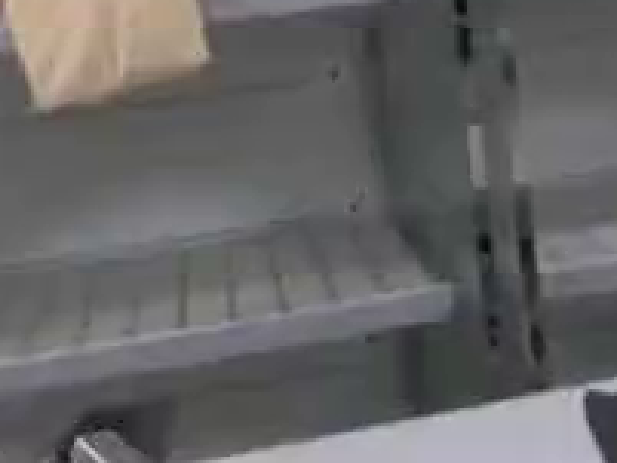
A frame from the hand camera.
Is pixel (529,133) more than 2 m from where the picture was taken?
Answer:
No.
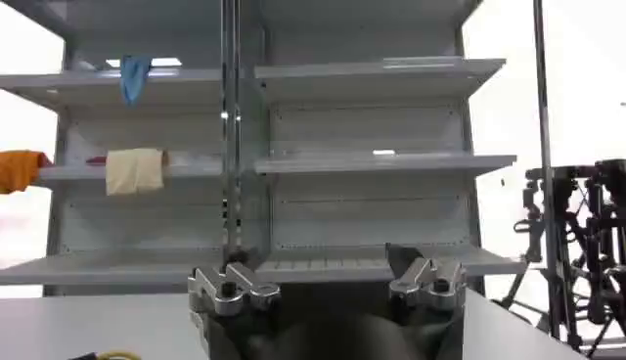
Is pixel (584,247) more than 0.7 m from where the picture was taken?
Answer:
Yes.
